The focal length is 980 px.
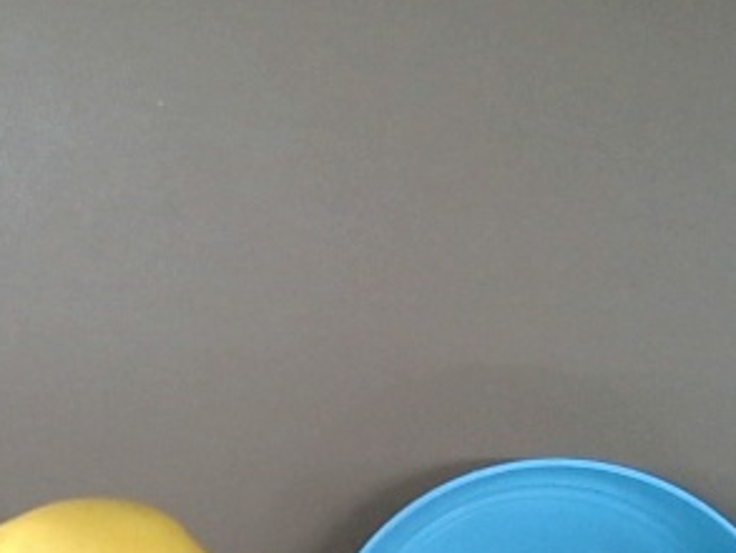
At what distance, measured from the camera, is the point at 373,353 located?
42.7 centimetres

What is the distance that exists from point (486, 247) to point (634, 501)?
12.2cm

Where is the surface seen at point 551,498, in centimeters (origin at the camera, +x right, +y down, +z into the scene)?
(7.6, 9.4, 41.9)

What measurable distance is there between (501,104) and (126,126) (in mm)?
160

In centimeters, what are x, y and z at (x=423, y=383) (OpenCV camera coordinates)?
(2.3, 4.6, 42.7)

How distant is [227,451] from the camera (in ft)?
1.388

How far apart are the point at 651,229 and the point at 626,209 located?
0.043 ft

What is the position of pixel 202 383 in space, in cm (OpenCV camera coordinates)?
(-7.3, 4.7, 42.4)

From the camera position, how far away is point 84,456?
1.381 feet

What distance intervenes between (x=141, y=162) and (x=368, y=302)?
0.116 m

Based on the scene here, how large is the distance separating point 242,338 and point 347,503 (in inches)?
3.40

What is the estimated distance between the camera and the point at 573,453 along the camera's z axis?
1.404 feet

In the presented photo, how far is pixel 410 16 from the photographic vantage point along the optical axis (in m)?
0.431

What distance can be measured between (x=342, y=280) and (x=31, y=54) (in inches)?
6.71

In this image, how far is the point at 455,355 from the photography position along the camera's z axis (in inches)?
16.83

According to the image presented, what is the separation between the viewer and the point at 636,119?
1.420 feet

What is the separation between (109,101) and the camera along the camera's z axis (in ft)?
1.398

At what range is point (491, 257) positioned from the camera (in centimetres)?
42.9
